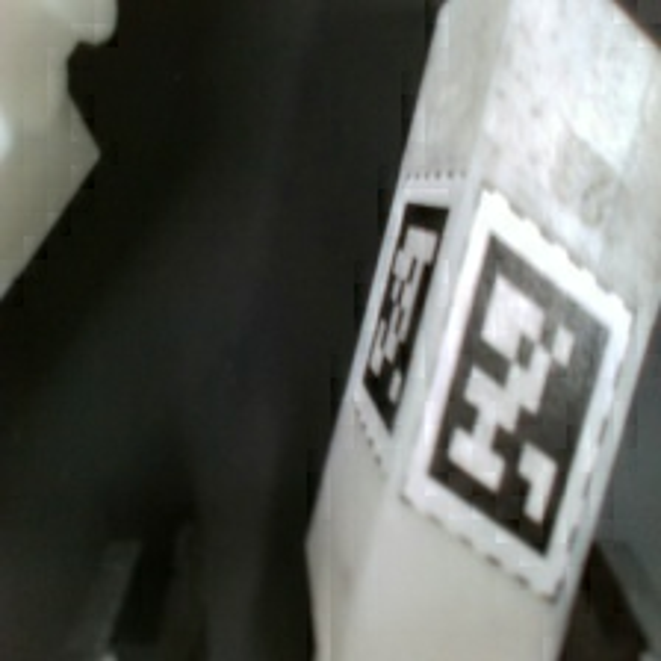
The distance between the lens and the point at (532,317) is 6 cm.
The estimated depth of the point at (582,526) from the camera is 7 cm.
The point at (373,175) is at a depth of 9 cm.
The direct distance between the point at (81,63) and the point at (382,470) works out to 6 cm.
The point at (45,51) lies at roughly 6 cm from the camera.
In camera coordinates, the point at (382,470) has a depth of 7 cm.
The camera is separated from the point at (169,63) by 8 cm.
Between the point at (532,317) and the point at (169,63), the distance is 6 cm.
